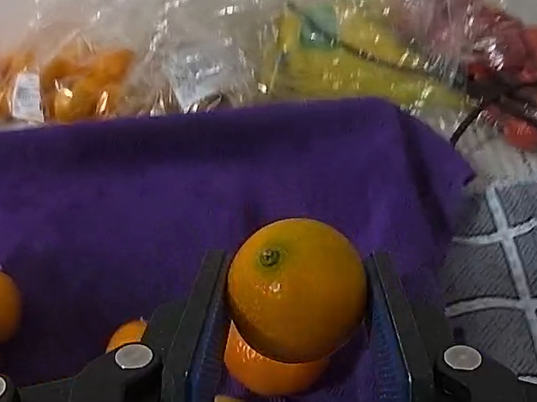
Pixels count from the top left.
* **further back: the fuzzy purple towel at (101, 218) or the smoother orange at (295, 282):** The fuzzy purple towel
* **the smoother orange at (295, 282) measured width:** 0.030 m
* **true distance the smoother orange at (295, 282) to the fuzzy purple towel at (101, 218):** 0.203 m
